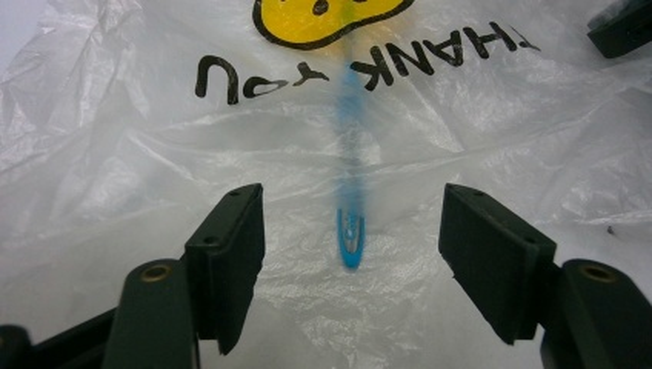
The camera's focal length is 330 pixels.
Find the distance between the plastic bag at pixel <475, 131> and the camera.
~19.9 centimeters

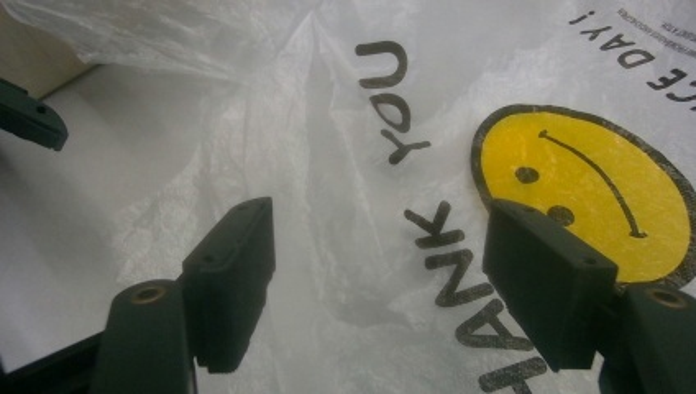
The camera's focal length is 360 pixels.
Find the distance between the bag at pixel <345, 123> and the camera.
~21.2 centimeters

